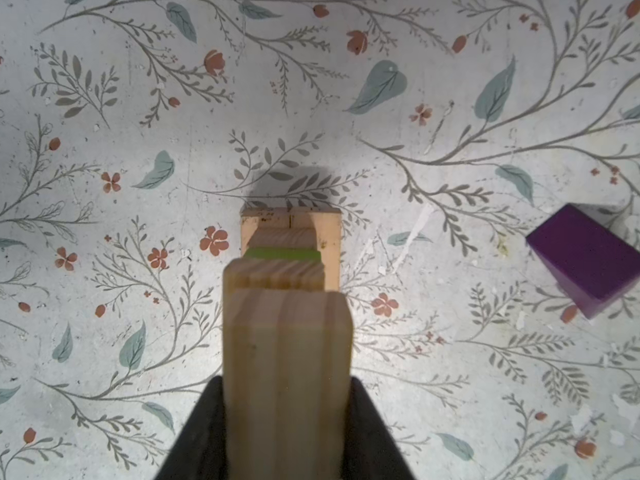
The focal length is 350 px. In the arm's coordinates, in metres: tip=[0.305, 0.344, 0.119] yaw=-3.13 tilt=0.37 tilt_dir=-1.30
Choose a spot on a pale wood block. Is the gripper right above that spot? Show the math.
Pale wood block: at (287, 367)
Going straight down, the gripper lands at: (283, 396)
Error right in the image ≈ 0.002 m
Error up in the image ≈ 0.019 m
Image right, in the arm's axes = (cos(yaw), sin(yaw)) = (cos(-3.13), sin(-3.13)) = (-1.000, -0.012)
Image up, in the arm's axes = (-sin(yaw), cos(yaw)) = (0.012, -1.000)
Move = error right × image right + error up × image up = 0.002 × (-1.000, -0.012) + 0.019 × (0.012, -1.000) = (-0.002, -0.019) m
Goal = tip + move = (0.305, 0.344) + (-0.002, -0.019) = (0.303, 0.325) m
Length of the move = √((-0.002)² + (-0.019)²) = 0.019 m
Lined up (within 0.02 m)? 0.019 < 0.02, so yes
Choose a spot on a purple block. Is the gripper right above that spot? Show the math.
Purple block: at (585, 261)
Going straight down, the gripper lands at: (283, 396)
Error right in the image ≈ 0.141 m
Error up in the image ≈ 0.013 m
Image right, in the arm's axes = (cos(yaw), sin(yaw)) = (cos(-3.13), sin(-3.13)) = (-1.000, -0.012)
Image up, in the arm's axes = (-sin(yaw), cos(yaw)) = (0.012, -1.000)
Move = error right × image right + error up × image up = 0.141 × (-1.000, -0.012) + 0.013 × (0.012, -1.000) = (-0.141, -0.015) m
Goal = tip + move = (0.305, 0.344) + (-0.141, -0.015) = (0.164, 0.329) m
Length of the move = √((-0.141)² + (-0.015)²) = 0.142 m
Lined up (within 0.02 m)? 0.142 ≥ 0.02, so no
